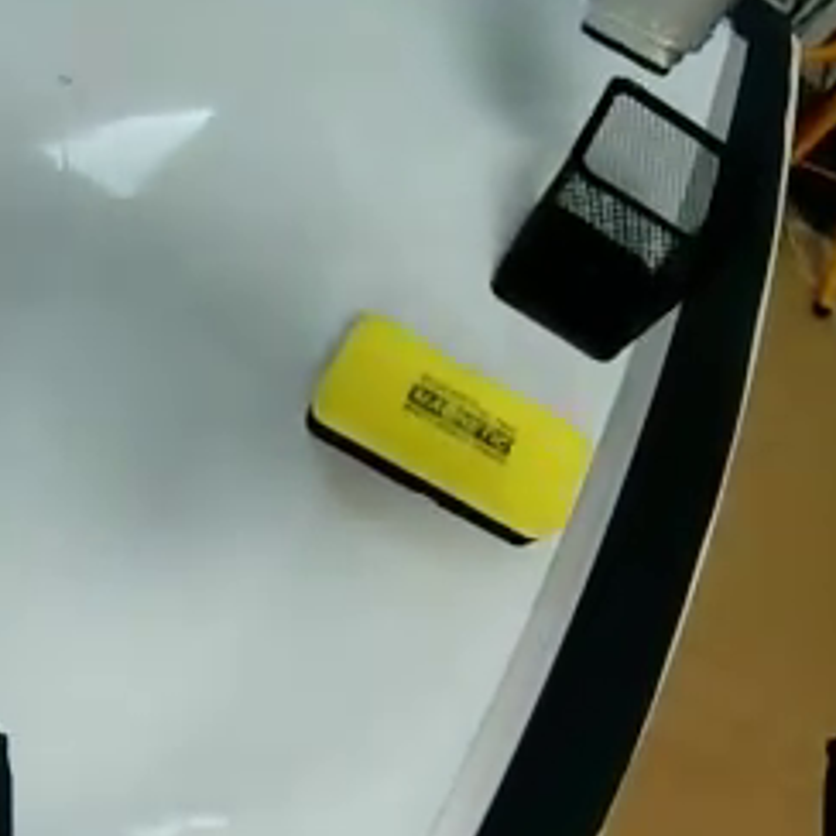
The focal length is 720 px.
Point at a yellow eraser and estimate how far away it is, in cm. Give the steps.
Position in the image: (406, 409)
Endpoints: (329, 364), (574, 501)
Span in pixels = √((574 − 329)² + (501 − 364)²) = 281 px
Real span ≈ 11.1 cm
Depth = focal length × real span / span in pixels = 720 × 11.1 / 281 = 28.4 cm
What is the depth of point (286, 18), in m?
0.375
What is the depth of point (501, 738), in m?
0.268
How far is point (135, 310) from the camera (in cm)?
28.8
